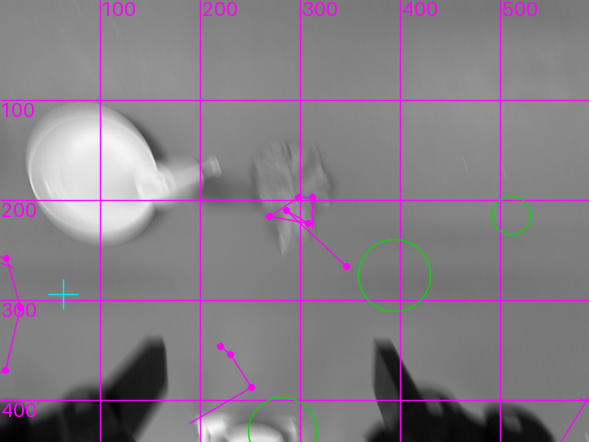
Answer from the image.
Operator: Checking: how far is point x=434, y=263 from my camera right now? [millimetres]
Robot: 604 millimeters.
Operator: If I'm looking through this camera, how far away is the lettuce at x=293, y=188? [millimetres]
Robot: 557 millimeters.
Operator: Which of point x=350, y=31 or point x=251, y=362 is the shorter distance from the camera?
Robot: Point x=350, y=31.
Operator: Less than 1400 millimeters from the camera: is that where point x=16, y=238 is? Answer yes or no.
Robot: Yes.
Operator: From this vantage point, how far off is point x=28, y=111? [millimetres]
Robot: 546 millimeters.
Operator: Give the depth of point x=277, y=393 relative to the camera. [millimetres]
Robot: 662 millimeters.
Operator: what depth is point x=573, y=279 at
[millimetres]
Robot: 611 millimeters.
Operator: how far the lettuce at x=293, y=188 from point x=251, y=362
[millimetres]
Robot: 330 millimeters.
